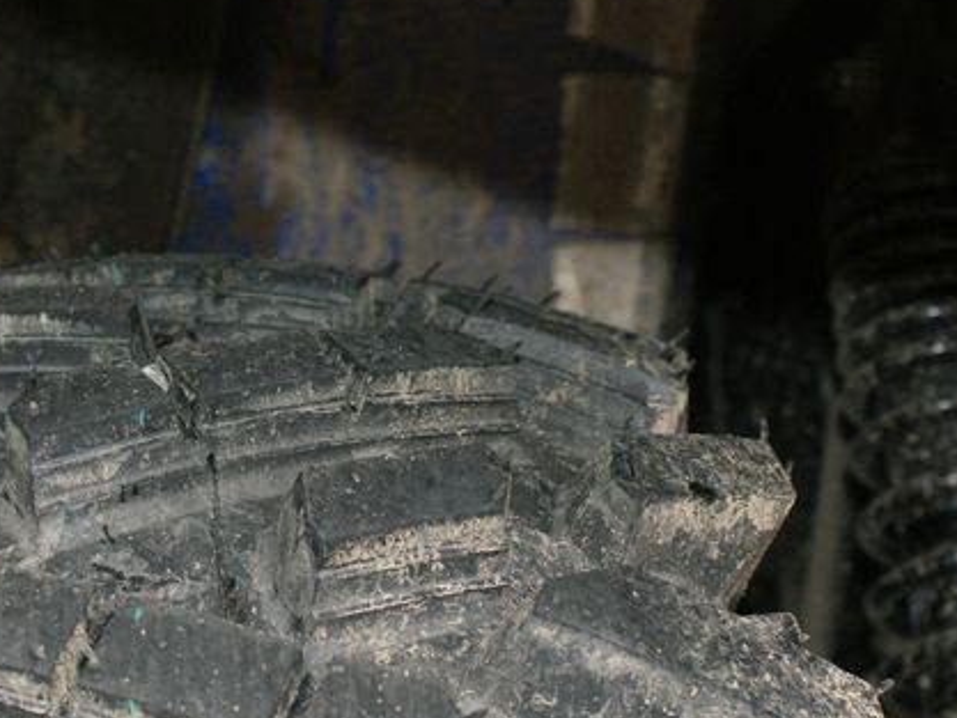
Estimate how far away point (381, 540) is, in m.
0.468
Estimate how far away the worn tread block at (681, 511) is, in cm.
51.3
